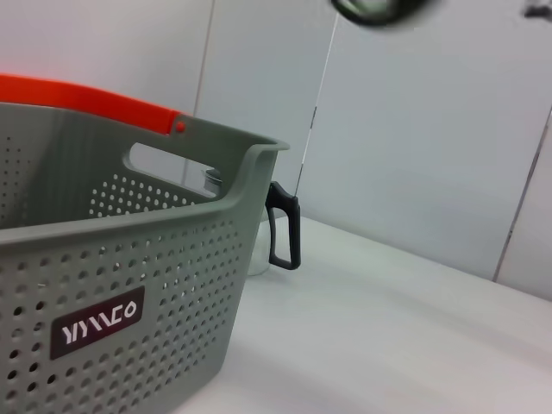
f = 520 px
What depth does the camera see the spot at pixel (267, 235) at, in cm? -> Approximately 65.3 cm
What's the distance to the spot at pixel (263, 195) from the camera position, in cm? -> Approximately 38.2 cm
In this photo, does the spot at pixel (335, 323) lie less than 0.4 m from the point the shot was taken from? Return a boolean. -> False
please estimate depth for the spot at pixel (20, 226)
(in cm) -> Approximately 49.3 cm
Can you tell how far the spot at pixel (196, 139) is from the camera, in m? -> Approximately 0.455 m
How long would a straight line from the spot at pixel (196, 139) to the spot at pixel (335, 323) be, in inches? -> Approximately 10.4 in
